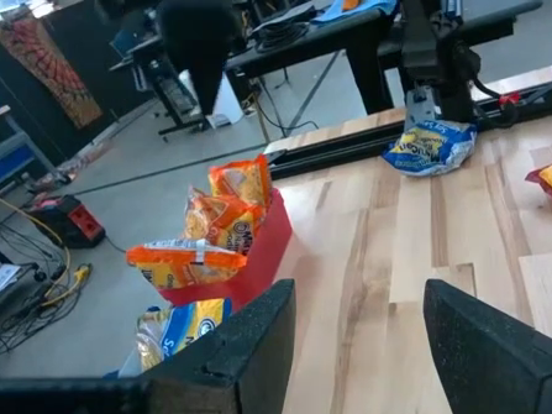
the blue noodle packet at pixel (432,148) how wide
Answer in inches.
4.7 inches
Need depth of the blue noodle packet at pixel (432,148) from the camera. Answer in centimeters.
57.7 centimeters
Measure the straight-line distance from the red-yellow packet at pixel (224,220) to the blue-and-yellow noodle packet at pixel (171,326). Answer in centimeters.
16.6 centimeters
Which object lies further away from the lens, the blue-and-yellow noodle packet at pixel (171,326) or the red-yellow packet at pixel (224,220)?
the red-yellow packet
